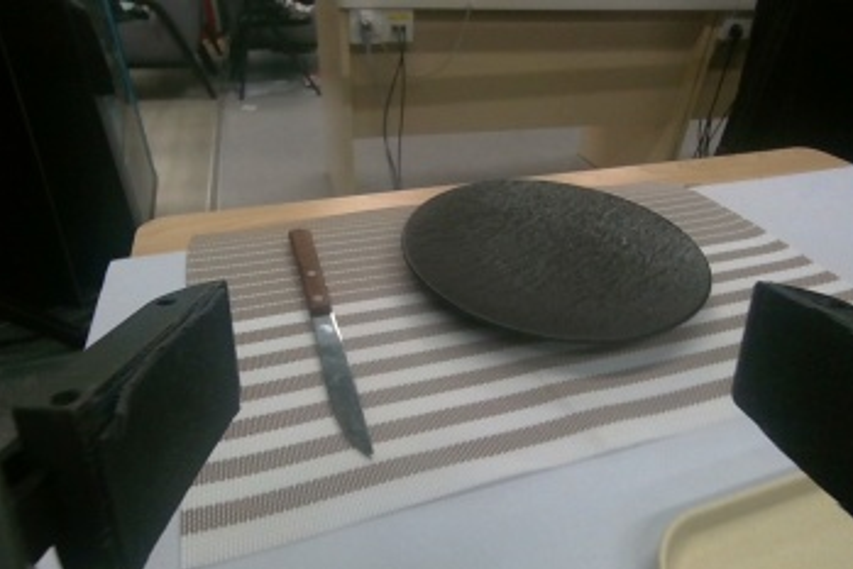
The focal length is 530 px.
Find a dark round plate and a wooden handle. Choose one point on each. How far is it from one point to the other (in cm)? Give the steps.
Dark round plate: at (551, 257), depth ≈ 38.4 cm
Wooden handle: at (301, 242), depth ≈ 37.6 cm
Offset across the image ≈ 17.9 cm
Depth offset = 38.4 − 37.6 = 0.8 cm
Straight-line distance = √(offset across the image² + depth offset²) = √(17.9² + 0.8²) = 17.9 cm
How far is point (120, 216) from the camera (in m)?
1.277
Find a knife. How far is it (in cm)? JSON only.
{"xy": [345, 404], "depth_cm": 26.8}
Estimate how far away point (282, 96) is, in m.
2.871
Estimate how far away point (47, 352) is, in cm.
119.7
